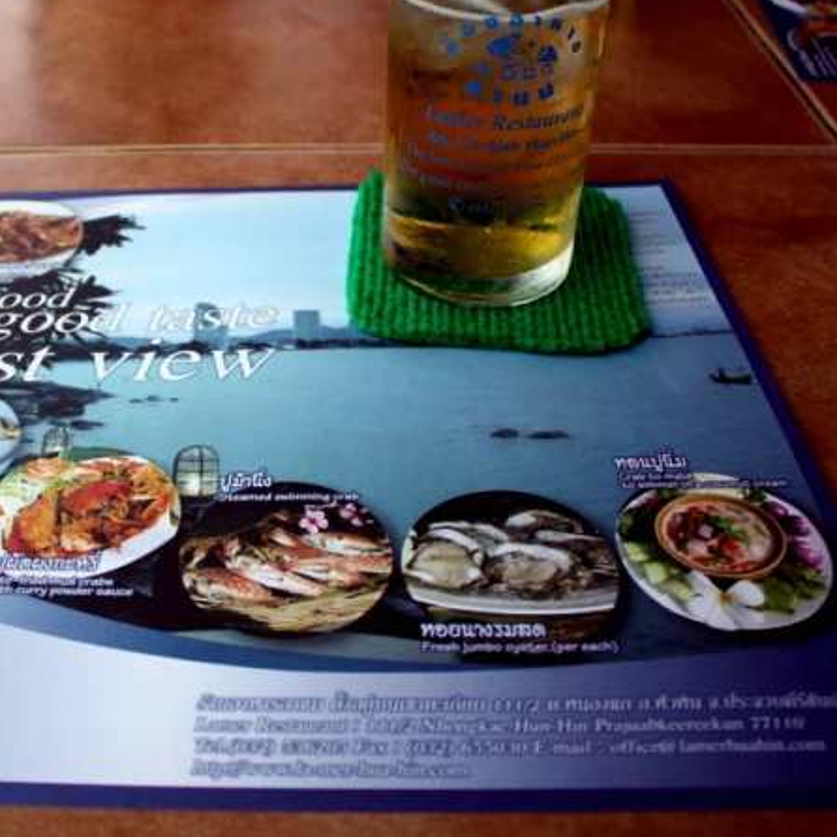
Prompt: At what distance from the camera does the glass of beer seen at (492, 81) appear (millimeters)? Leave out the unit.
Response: 470

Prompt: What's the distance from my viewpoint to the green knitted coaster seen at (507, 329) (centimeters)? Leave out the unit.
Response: 50.0

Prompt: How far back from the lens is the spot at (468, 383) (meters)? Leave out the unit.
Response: 0.486

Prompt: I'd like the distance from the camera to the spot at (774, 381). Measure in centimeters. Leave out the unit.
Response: 47.8

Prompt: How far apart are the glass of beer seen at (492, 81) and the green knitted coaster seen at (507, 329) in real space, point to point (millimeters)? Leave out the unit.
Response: 81

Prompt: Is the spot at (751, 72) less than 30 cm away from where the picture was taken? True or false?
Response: False.

